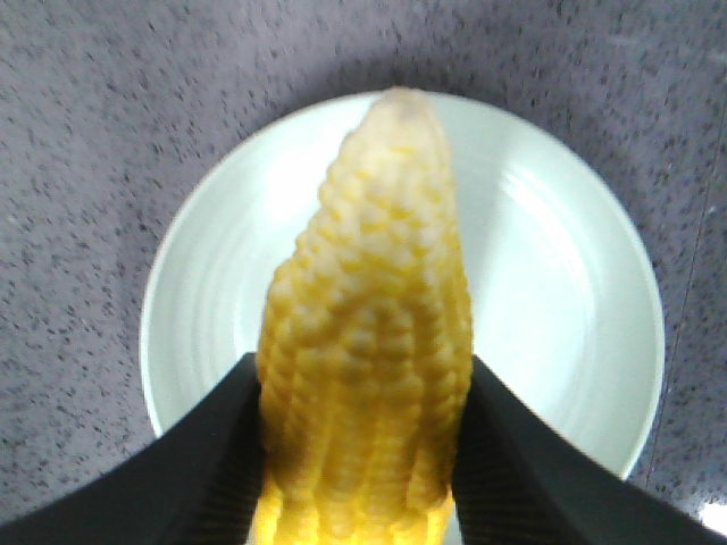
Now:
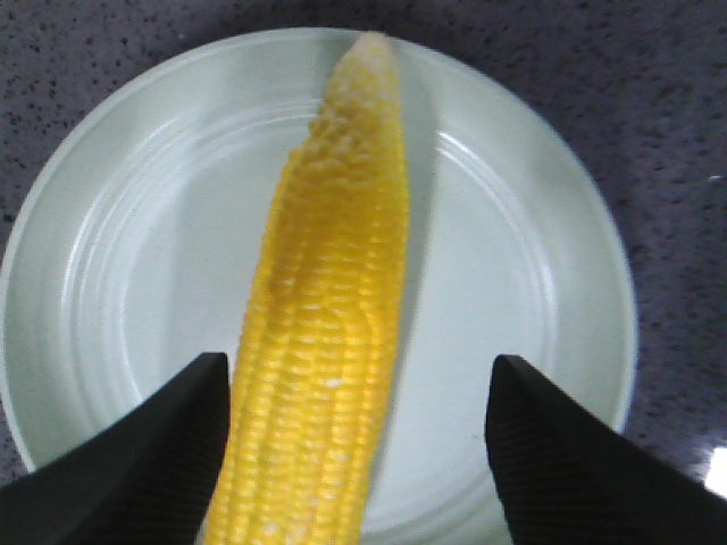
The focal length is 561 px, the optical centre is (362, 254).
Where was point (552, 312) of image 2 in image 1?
[591, 321]
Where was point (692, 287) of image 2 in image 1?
[701, 305]
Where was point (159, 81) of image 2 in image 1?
[290, 124]
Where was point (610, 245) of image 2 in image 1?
[639, 265]
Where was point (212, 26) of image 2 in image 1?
[323, 86]
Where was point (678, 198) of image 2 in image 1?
[688, 232]
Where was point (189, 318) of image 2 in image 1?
hidden
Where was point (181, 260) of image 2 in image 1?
hidden
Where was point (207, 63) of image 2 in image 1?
[329, 112]
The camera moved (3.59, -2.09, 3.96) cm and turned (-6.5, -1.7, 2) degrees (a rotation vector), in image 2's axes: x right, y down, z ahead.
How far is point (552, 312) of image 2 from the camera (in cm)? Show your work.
Match in image 1: (591, 321)
Lens distortion: small
Corrected for the turn = (591, 321) rotated by (6.5, 1.7, -2) degrees = (610, 249)
Shift in y = 249 - 312 = -63 px
Pixels from centre = 249 - 254 = -5 px
Depth = (focal length * move down - pixels from centre * move ahead) / shift = (561 * (-2.09) - (-5) * 3.96) / (-63) = (-1172.49 - (-19.8)) / (-63) = -1152.69 / (-63) = 18.3 cm
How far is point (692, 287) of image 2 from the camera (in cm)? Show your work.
Match in image 1: (701, 305)
Lens distortion: small
Corrected for the turn = (701, 305) rotated by (6.5, 1.7, -2) degrees = (724, 229)
Shift in y = 229 - 287 = -58 px
Pixels from centre = 229 - 254 = -25 px
Depth = (focal length * move down - pixels from centre * move ahead) / shift = (561 * (-2.09) - (-25) * 3.96) / (-58) = (-1172.49 - (-99)) / (-58) = -1073.49 / (-58) = 18.5 cm
